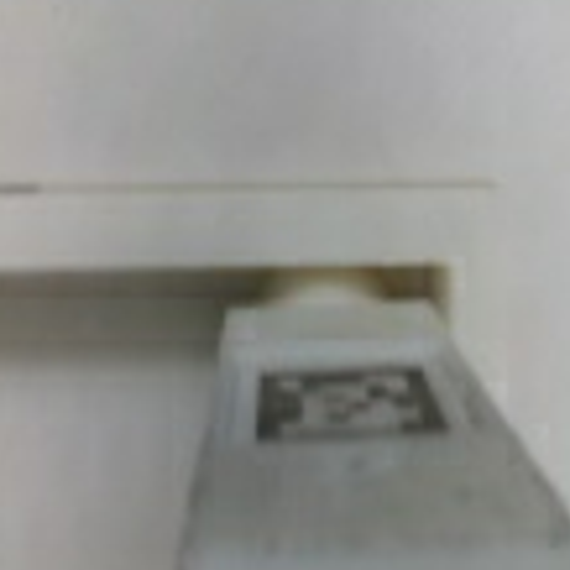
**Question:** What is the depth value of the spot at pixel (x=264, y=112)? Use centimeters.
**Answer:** It's about 12.2 cm away.

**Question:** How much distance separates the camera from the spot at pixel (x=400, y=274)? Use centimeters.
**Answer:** About 12.8 cm.

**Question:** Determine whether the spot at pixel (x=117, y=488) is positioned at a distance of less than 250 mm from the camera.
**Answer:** Yes

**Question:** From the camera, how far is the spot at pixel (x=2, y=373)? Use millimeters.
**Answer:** Approximately 155 mm.

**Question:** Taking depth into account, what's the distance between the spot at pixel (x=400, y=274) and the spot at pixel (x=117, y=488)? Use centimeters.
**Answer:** Estimated: 6.1 cm.

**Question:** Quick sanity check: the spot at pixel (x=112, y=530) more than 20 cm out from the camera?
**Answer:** No

